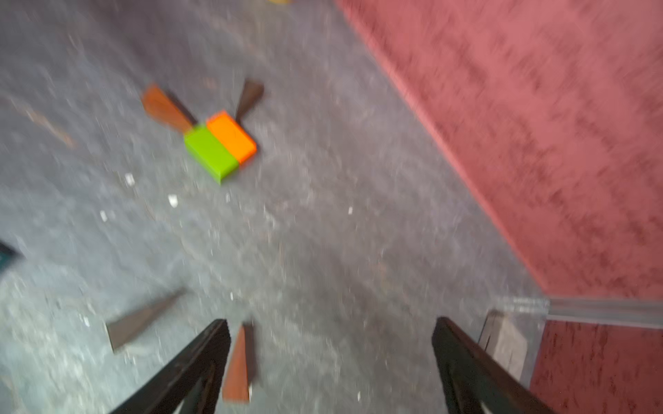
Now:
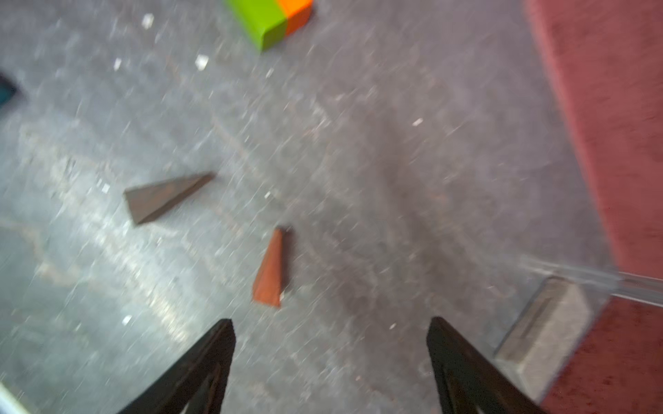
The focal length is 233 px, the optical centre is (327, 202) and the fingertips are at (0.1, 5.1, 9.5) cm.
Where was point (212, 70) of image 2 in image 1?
[182, 205]
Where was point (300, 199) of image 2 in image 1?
[261, 294]
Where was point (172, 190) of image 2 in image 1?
[148, 311]
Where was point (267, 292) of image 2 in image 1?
[236, 389]
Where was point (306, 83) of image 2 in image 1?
[258, 200]
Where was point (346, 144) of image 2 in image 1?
[295, 240]
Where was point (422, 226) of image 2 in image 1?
[369, 294]
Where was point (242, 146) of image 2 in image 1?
[208, 260]
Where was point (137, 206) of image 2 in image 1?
[117, 333]
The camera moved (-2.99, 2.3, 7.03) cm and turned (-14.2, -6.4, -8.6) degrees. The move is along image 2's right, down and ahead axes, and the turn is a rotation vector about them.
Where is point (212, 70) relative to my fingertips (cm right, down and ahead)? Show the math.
Match in image 1: (182, 205)
Lens distortion: small, but non-square pixels can throw off triangulation
Estimated depth ~ 21.4 cm
Right of the camera ~ -10.6 cm
Down from the camera ~ -11.4 cm
Offset = (right, down, depth) - fingertips = (-10.6, -11.4, 21.4) - (0.1, 5.1, 9.5) = (-10.7, -16.5, 11.9) cm
Would the fingertips close on that exact spot? no
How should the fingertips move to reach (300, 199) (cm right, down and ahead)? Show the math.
Match in image 1: (261, 294)
Lens distortion: small, but non-square pixels can throw off triangulation
Estimated depth ~ 24.0 cm
Right of the camera = (x - centre x) * depth / focal length = (300 - 327) * 24.0 / 233 = -2.8 cm
Down from the camera = (y - centre y) * depth / focal length = (199 - 202) * 24.0 / 233 = -0.3 cm
Offset = (right, down, depth) - fingertips = (-2.8, -0.3, 24.0) - (0.1, 5.1, 9.5) = (-2.9, -5.4, 14.5) cm
Would the fingertips close on that exact spot? no
